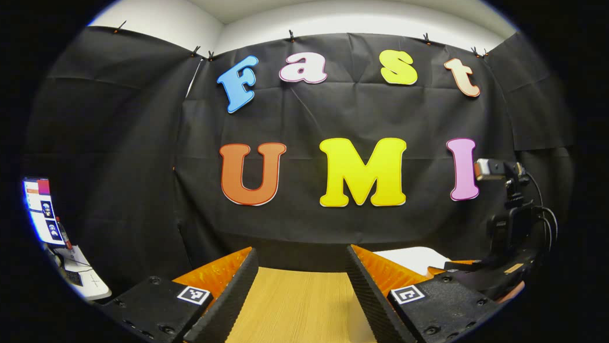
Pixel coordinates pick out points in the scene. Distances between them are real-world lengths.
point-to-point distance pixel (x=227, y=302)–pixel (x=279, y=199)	619 mm
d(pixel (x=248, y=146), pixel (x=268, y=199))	247 mm
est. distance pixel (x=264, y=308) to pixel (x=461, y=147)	967 mm
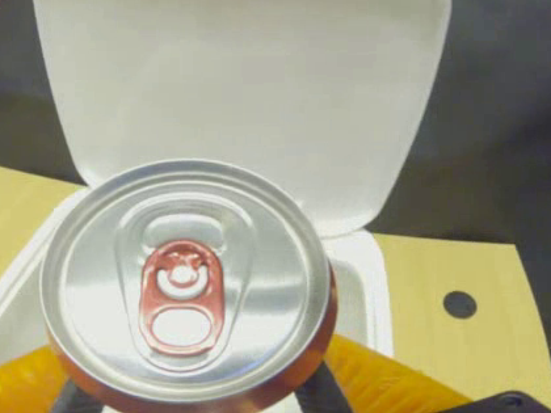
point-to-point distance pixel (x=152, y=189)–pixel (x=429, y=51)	140 mm
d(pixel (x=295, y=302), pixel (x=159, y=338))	31 mm
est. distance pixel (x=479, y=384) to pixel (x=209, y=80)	522 mm
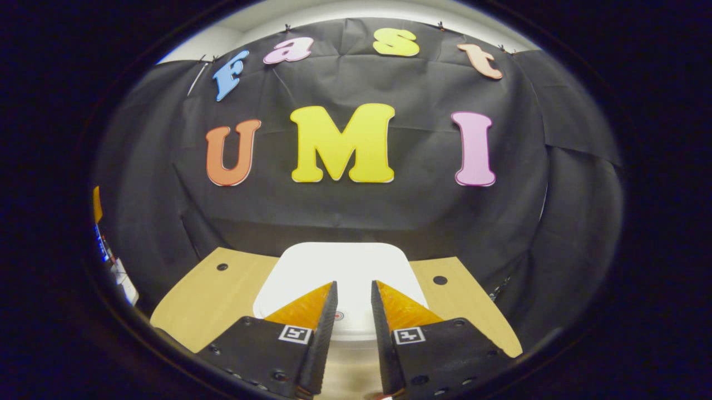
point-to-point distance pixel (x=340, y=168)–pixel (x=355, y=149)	82 mm
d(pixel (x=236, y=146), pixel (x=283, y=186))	289 mm
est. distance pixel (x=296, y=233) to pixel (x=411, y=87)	739 mm
